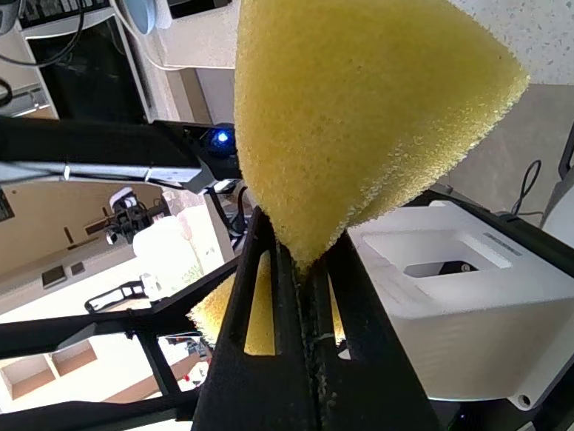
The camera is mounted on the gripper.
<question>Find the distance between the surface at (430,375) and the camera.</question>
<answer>35 cm.</answer>
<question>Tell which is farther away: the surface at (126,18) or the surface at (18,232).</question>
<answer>The surface at (18,232).</answer>
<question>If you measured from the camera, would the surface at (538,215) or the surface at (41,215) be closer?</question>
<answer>The surface at (538,215).</answer>
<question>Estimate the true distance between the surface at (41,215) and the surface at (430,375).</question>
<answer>444 cm.</answer>
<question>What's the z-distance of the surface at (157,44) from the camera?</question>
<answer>128 cm.</answer>
